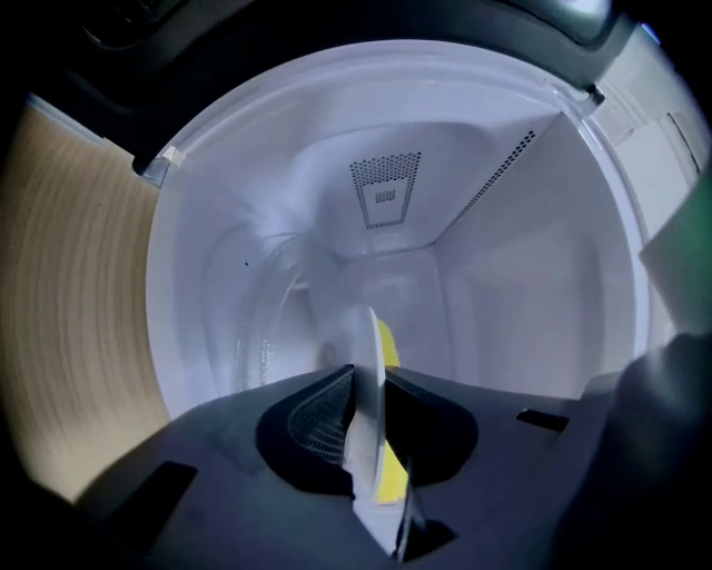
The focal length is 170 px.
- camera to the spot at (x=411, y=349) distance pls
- 308 millimetres.
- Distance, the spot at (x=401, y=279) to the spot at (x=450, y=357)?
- 181 millimetres.
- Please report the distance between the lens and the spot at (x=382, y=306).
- 315 millimetres.
